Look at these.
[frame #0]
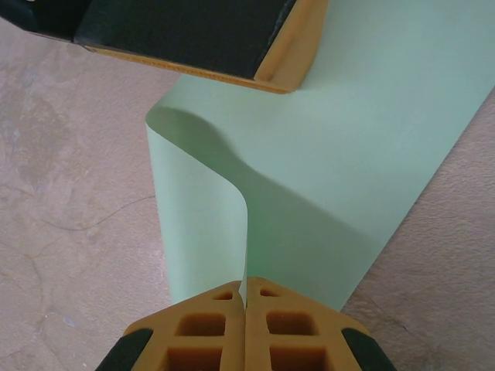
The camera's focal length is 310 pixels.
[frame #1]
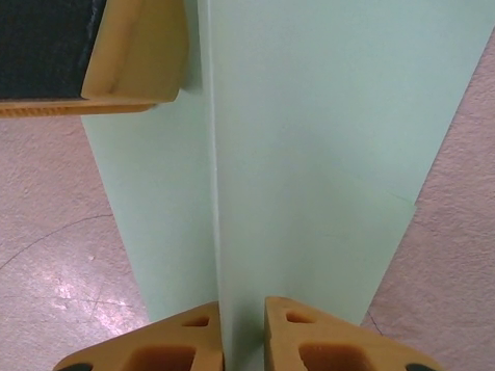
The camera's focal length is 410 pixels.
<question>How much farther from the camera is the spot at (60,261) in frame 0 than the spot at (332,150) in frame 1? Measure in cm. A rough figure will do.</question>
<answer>5</answer>
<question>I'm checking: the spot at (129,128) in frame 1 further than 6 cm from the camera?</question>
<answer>yes</answer>
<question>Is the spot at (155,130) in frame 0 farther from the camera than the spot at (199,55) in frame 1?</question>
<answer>yes</answer>
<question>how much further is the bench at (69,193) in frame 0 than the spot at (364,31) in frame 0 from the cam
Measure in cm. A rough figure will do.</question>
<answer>5</answer>
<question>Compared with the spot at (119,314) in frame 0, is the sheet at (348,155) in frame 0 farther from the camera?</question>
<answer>no</answer>
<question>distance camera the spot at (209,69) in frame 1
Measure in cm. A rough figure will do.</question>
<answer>10</answer>
